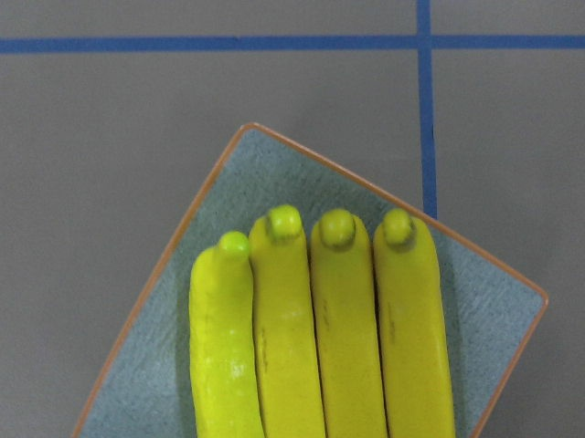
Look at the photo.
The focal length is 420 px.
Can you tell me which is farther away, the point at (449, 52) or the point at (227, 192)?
point at (449, 52)

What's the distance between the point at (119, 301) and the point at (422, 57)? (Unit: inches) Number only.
11.9

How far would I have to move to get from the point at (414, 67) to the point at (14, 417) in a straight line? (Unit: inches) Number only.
16.0

